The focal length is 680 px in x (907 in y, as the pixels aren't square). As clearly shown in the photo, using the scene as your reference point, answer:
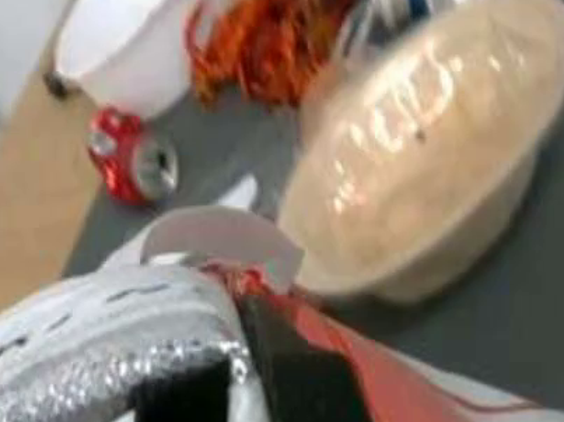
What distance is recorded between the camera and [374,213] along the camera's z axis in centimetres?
50.0

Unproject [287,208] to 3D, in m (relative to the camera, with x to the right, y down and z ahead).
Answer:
(0.002, 0.000, 0.483)

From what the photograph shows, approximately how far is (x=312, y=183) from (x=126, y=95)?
0.327 meters

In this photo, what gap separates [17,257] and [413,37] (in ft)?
1.783

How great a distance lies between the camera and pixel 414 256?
0.409m

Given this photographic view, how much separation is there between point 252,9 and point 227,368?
0.659 meters

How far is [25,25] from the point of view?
1.287 metres

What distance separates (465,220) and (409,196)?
0.333 ft

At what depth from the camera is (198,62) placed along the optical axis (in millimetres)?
745

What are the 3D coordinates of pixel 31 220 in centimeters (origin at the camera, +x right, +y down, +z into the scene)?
(-32.8, 0.8, 85.5)

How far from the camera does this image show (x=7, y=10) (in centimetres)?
127.3

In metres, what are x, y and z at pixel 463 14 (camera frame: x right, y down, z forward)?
(0.120, -0.098, 0.499)

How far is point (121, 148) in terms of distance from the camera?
73.4 cm

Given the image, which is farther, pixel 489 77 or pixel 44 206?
pixel 44 206

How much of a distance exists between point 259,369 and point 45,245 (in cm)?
73.7

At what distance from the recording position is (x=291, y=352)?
126 mm

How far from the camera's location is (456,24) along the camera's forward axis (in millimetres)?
499

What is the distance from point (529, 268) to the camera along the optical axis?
0.445 meters

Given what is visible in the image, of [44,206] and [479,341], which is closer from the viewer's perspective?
[479,341]

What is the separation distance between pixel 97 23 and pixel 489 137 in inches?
22.35
